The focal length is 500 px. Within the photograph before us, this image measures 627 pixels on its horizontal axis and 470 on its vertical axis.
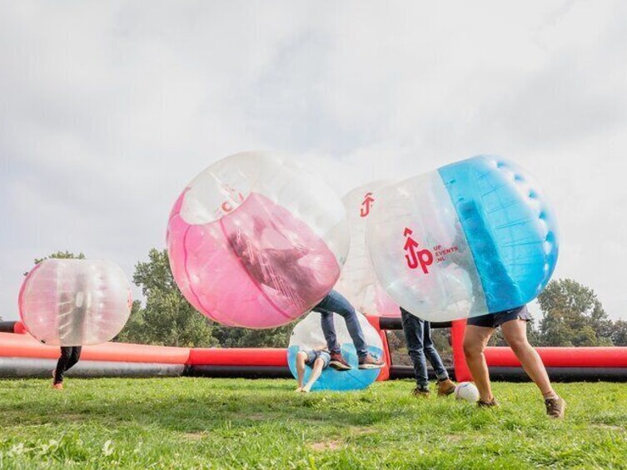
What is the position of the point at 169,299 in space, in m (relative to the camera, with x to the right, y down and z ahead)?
(-12.56, 5.60, 43.58)

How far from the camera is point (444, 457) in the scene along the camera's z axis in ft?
8.64

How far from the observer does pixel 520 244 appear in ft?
12.7

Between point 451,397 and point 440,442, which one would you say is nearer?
point 440,442

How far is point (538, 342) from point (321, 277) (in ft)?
237

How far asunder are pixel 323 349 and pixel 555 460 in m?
5.13

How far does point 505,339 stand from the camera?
4466 millimetres

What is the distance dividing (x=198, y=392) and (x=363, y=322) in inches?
109

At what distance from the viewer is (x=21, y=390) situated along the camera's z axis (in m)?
6.84

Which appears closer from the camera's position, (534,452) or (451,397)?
(534,452)

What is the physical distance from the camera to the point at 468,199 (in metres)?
3.95

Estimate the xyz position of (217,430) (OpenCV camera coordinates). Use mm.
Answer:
(-689, 1407, 3605)

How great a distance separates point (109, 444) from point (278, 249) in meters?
1.78

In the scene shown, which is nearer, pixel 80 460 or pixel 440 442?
pixel 80 460

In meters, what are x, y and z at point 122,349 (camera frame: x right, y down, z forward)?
(-4.65, 2.80, 12.16)

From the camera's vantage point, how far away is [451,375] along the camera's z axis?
10.9m

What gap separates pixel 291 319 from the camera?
4.13 meters

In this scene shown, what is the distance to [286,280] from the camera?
3994 millimetres

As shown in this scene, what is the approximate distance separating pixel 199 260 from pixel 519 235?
2.49m

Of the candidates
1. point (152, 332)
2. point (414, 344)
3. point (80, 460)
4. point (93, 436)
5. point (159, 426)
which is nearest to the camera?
point (80, 460)

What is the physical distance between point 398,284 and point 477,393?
76.9 inches

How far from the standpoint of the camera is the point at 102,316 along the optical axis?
279 inches

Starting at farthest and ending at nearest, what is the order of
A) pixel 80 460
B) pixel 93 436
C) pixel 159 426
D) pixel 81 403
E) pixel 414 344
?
1. pixel 414 344
2. pixel 81 403
3. pixel 159 426
4. pixel 93 436
5. pixel 80 460
